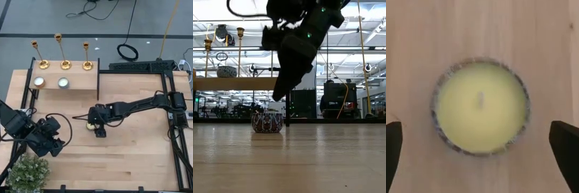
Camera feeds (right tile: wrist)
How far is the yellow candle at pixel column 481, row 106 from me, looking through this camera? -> approx. 14.6 centimetres
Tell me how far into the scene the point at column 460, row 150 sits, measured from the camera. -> approx. 13.8 centimetres
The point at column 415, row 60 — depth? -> approx. 17.4 centimetres
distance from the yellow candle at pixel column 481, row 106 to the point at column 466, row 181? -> approx. 6.0 centimetres
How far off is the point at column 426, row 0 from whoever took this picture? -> approx. 18.2 centimetres
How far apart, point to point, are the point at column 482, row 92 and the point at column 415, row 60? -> approx. 6.4 centimetres
